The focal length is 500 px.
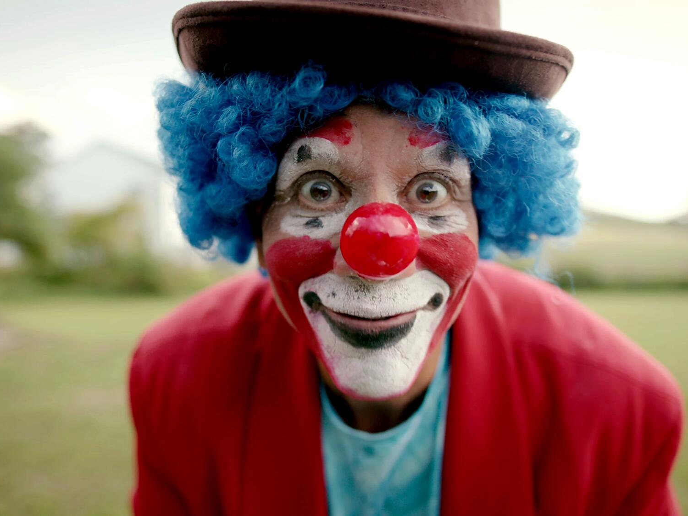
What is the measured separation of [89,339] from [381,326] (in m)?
6.09

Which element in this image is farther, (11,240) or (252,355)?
(11,240)

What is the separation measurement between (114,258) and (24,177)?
5063mm

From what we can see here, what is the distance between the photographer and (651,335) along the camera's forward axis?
634 cm

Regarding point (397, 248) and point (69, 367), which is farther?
point (69, 367)

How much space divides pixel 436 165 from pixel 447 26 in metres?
0.30

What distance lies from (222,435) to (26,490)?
2298 mm

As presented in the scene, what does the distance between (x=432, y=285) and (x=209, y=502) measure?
961 mm

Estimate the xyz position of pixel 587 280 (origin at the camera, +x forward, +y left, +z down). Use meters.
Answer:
(10.48, -5.02, 0.45)

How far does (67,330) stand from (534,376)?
683 centimetres

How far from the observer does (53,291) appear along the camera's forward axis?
32.8 feet

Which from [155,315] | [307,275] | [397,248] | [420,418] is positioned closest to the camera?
[397,248]

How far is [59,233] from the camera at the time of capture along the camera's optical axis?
22.1 feet

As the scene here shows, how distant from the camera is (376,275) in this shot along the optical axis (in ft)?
3.50

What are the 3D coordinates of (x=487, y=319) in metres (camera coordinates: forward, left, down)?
(1.52, -0.43, 0.18)

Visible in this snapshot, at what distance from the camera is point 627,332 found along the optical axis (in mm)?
6571

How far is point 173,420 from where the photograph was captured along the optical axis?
1.50 metres

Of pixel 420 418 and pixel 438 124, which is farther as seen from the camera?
pixel 420 418

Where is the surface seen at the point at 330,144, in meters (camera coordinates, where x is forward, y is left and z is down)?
(1.14, 0.03, -0.26)

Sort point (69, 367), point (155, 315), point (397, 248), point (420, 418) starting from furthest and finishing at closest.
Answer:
1. point (155, 315)
2. point (69, 367)
3. point (420, 418)
4. point (397, 248)

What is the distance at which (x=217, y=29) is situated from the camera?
110 cm

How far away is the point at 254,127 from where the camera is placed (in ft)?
4.05

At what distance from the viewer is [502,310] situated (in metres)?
1.58
